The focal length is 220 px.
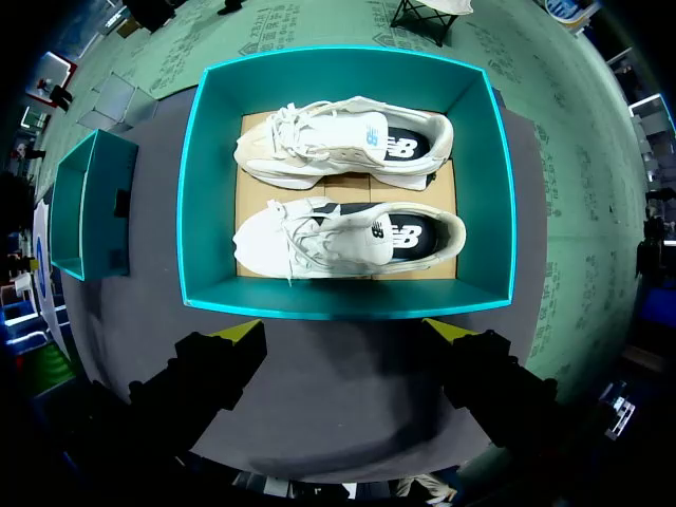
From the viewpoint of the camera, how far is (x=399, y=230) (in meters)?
0.28

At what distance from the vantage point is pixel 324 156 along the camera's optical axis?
0.739ft

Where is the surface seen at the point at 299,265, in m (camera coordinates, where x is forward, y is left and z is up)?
(0.248, 0.049, -0.026)

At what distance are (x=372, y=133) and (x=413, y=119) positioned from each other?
0.209ft

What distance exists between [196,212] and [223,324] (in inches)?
8.58

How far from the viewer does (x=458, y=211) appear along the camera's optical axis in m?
0.31

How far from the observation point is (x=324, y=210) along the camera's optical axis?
0.26m

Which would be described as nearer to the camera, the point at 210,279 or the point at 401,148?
the point at 210,279

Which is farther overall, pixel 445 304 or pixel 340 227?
pixel 340 227

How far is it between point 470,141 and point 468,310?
0.23 metres

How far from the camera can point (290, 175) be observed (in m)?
0.28

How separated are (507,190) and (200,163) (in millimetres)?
355

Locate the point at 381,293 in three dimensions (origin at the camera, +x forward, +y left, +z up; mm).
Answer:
(251, -45, -58)

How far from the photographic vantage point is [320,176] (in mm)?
300

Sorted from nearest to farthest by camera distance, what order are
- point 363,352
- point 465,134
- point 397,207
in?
1. point 397,207
2. point 465,134
3. point 363,352

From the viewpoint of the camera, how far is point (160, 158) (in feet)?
1.06

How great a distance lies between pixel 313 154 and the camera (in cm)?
22.7

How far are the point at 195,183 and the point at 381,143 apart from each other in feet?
0.71

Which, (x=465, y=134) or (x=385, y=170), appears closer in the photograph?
(x=385, y=170)

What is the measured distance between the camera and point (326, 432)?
342 mm

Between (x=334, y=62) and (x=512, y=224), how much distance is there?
0.929 feet

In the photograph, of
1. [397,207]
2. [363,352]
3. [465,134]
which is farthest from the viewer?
[363,352]

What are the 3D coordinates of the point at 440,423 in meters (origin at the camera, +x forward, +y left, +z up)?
(0.344, -0.221, -0.406)
